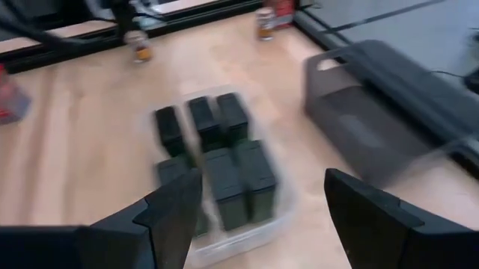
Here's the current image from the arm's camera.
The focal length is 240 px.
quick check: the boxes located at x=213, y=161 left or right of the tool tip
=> Left.
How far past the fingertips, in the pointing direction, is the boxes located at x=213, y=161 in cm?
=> About 12.0 centimetres.
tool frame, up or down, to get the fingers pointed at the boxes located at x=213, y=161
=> Down.
